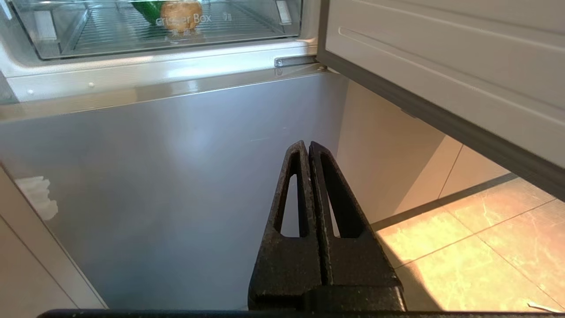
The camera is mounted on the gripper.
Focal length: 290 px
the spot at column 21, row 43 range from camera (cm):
42.4
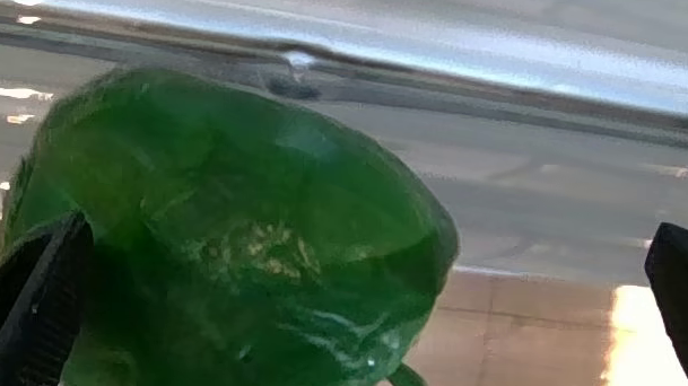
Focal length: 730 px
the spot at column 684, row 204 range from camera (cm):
29.1
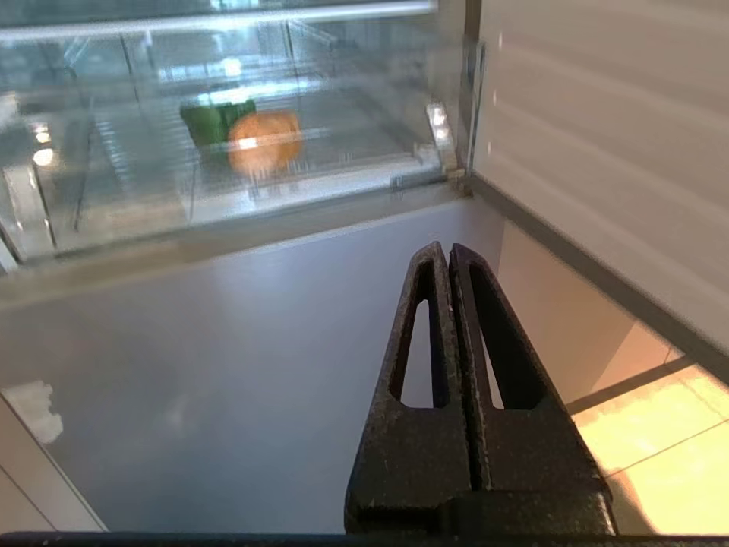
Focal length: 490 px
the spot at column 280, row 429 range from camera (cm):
71.3
